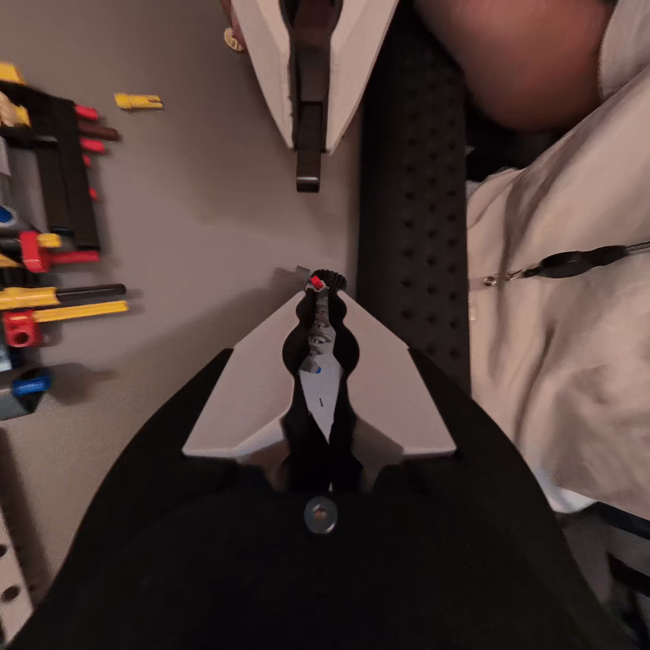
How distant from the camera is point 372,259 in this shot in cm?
18.1

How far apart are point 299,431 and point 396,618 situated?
40 mm

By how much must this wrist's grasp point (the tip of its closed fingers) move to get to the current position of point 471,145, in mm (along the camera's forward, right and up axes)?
(176, 177, 202)

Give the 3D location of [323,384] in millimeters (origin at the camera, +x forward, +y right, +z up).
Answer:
(171, -1, -37)

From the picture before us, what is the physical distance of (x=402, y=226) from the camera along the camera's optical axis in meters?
0.188

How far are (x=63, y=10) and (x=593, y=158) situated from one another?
0.348m

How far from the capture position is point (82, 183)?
0.123 metres

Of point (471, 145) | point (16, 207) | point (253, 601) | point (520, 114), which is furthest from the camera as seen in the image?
point (471, 145)

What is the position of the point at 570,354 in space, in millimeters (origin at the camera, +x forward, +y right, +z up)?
(221, 199, -24)

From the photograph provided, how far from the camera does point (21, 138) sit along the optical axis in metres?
0.116

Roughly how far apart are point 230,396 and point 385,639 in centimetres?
5.8

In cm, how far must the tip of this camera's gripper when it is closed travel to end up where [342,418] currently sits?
7.6

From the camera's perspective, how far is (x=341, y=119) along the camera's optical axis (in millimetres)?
94

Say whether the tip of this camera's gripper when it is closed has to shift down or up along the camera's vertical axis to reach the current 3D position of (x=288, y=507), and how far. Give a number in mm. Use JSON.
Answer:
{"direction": "down", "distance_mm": 48}

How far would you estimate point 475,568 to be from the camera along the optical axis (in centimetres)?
4.3

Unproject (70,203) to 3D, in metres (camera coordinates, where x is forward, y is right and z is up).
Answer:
(0.120, -0.112, 0.054)

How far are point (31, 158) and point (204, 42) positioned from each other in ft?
0.392

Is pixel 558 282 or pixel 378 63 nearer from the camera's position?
pixel 378 63

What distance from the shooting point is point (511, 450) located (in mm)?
65

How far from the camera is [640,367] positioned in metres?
0.192

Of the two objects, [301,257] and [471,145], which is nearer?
[301,257]

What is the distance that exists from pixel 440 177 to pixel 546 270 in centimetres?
11.7

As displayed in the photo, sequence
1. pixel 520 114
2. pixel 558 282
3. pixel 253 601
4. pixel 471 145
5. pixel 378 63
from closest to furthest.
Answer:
pixel 253 601, pixel 378 63, pixel 558 282, pixel 520 114, pixel 471 145

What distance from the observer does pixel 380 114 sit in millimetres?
200

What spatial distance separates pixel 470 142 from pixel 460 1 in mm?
140

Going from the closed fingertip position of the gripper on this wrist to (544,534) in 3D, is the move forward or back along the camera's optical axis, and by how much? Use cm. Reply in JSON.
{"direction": "back", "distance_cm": 10.2}

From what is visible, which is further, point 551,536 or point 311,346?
point 311,346
